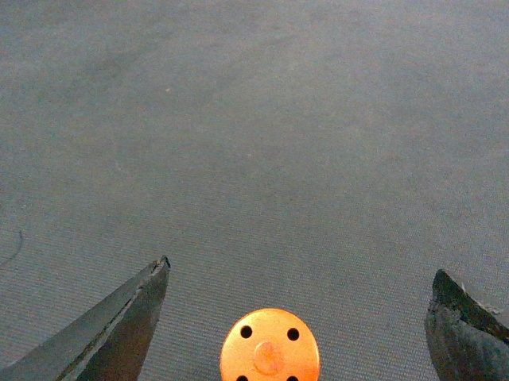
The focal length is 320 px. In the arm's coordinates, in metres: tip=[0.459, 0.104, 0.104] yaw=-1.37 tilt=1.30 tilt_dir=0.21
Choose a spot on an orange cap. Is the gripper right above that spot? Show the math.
Orange cap: at (269, 345)
Going straight down, the gripper lands at: (286, 340)
Offset right in the image ≈ -0.007 m
Offset up in the image ≈ -0.002 m
Image right, in the arm's axes = (cos(yaw), sin(yaw)) = (cos(-1.37), sin(-1.37)) = (0.199, -0.980)
Image up, in the arm's axes = (-sin(yaw), cos(yaw)) = (0.980, 0.199)
Move = offset right × image right + offset up × image up = -0.007 × (0.199, -0.980) + (-0.002) × (0.980, 0.199) = (-0.003, 0.006) m
Goal = tip + move = (0.459, 0.104) + (-0.003, 0.006) = (0.456, 0.110) m
Length of the move = √((-0.003)² + 0.006²) = 0.007 m
Lined up (within 0.02 m)? 0.007 < 0.02, so yes
